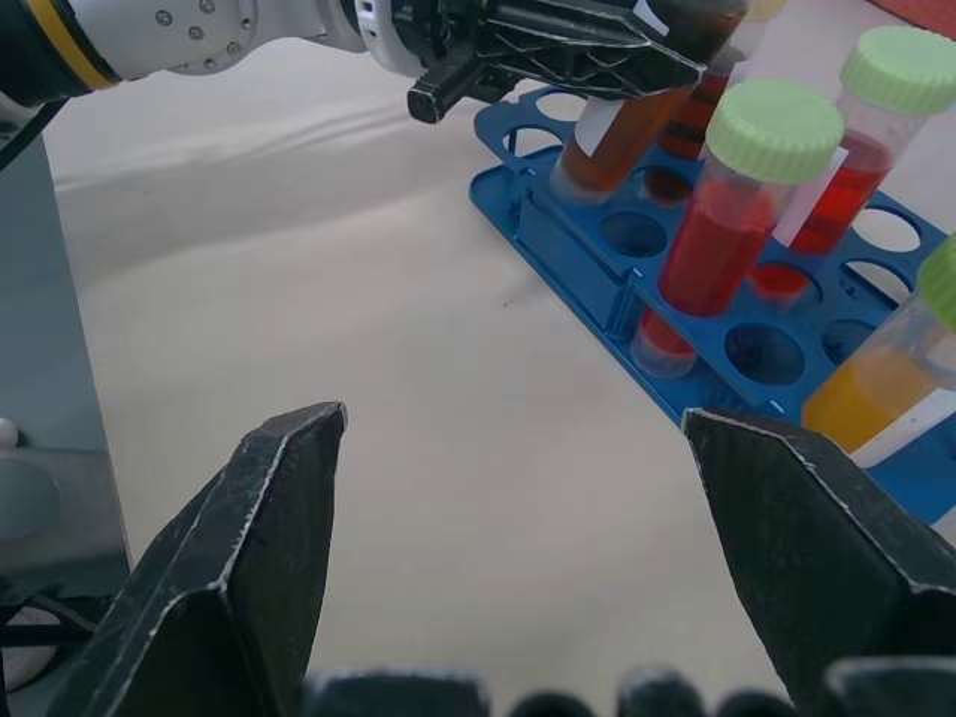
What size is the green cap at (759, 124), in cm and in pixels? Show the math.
Physical size ≈ 3.3 cm
Edge pixels: (717, 106), (831, 155)
Apparent size = sqrt((831 - 717)^2 + (155 - 106)^2) = 124 px
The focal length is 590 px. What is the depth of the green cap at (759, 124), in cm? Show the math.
Distance from the camera = focal length * physical size / apparent size = 590 * 3.3 / 124 = 15.7 cm
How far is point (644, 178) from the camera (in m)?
0.261
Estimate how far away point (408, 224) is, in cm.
29.9
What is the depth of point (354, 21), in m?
0.240
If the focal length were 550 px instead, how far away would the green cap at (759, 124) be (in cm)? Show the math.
Distance from the camera = focal length * physical size / apparent size = 550 * 3.3 / 124 = 14.6 cm
